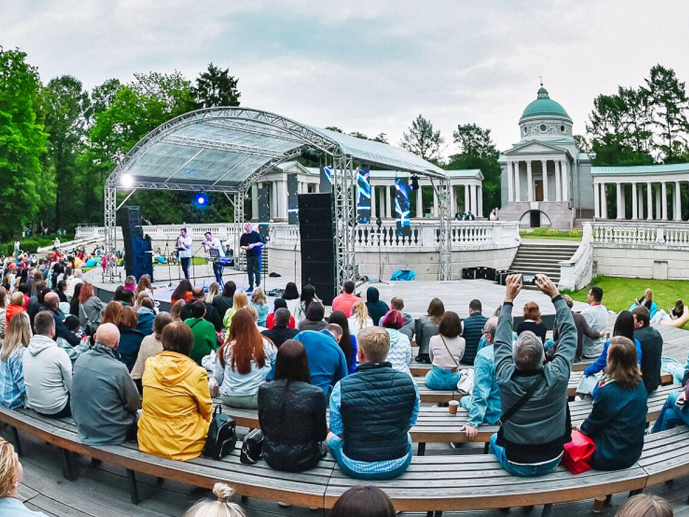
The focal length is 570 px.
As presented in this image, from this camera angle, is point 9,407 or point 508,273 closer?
point 9,407

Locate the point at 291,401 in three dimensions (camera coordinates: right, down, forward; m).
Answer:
(-0.36, 0.99, 3.91)

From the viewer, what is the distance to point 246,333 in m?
5.07

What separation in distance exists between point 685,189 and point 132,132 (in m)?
51.5

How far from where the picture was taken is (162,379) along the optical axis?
4.23m

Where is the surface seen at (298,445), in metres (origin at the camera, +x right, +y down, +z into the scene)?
(-0.33, 1.32, 4.02)

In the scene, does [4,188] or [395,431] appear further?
[4,188]

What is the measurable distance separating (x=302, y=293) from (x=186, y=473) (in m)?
5.02

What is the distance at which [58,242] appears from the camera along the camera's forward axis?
1392 inches

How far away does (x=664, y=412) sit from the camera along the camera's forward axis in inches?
208

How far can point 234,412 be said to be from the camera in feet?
17.5

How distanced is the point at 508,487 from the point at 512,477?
6.7 inches

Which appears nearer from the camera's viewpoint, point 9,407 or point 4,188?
point 9,407

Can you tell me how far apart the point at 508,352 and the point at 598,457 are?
105cm

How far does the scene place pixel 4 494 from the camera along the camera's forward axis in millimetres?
2562

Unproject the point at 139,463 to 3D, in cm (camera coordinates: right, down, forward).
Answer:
(-156, 156, 428)

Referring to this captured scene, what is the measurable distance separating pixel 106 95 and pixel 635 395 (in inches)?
2694

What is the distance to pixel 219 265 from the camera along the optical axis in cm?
1722

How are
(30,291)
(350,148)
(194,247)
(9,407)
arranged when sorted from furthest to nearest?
(194,247)
(350,148)
(30,291)
(9,407)

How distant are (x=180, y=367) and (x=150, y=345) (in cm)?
152

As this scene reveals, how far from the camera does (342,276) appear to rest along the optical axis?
49.9 feet

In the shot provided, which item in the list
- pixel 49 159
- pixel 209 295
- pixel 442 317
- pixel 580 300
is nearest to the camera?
pixel 442 317

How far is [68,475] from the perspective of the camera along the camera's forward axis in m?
5.01
